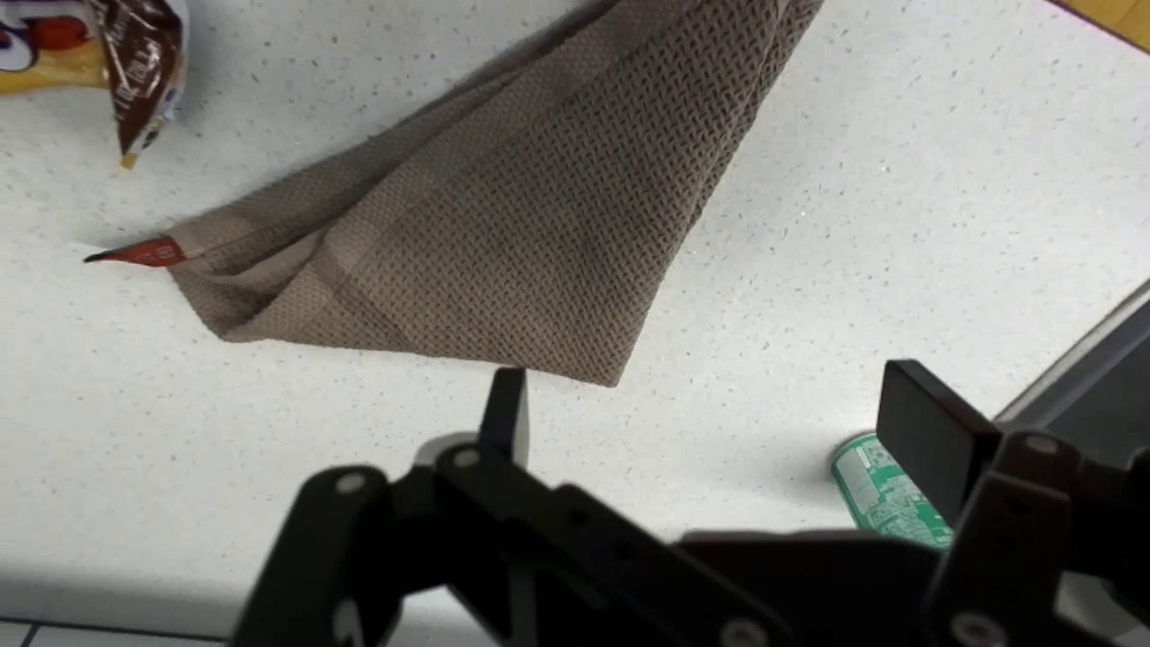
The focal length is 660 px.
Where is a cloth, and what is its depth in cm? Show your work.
Location: (540, 224)
Opposite edges: (446, 93), (598, 385)
Size in pixels = √((598 − 446)² + (385 − 93)²) = 329 px
True size ≈ 16.4 cm
Distance from the camera = focal length × true size ÷ size in pixels = 660 × 16.4 ÷ 329 = 32.9 cm
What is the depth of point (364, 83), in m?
0.274
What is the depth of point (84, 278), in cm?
32.2
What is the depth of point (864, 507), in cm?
41.2
